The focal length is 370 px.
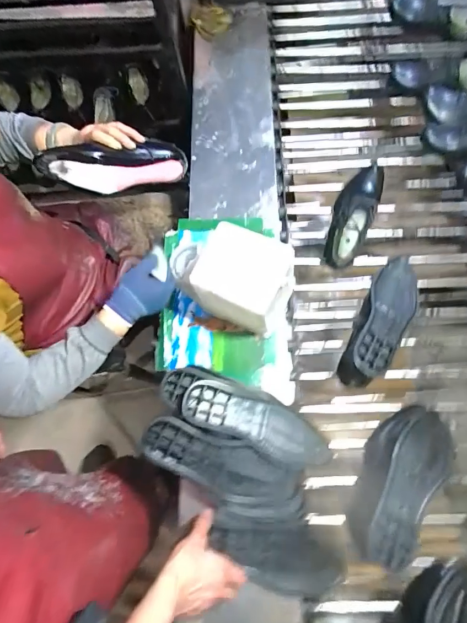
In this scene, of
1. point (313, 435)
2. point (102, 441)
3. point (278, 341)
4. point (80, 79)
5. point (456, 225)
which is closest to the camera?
point (313, 435)

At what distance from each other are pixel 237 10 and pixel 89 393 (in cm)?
145.6

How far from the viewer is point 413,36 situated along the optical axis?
3.474 feet

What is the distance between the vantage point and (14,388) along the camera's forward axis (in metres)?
0.615

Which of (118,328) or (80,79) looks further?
(80,79)

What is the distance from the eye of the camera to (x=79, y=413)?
5.064 ft

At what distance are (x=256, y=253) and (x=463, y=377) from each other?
1.751 feet

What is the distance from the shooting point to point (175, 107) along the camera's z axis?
1166 mm

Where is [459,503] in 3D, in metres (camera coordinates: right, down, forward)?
(0.437, 0.367, 0.711)

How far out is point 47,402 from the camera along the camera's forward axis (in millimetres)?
649

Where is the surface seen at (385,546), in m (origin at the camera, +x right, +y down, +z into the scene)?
(0.244, 0.371, 0.597)

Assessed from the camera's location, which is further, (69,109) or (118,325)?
(69,109)

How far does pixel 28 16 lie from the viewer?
40.65 inches

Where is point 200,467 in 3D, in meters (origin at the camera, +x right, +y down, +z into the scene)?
(-0.055, 0.273, 0.676)

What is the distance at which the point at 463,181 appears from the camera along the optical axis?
34.89 inches

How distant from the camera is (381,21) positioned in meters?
1.097

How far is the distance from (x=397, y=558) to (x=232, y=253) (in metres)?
0.564

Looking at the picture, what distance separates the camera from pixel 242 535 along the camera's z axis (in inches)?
26.19

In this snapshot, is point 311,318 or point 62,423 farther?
point 62,423

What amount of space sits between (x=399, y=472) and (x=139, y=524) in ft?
1.677

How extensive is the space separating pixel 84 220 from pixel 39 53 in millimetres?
536

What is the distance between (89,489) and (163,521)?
531mm

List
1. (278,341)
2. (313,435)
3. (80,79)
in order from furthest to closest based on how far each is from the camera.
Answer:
(80,79)
(278,341)
(313,435)
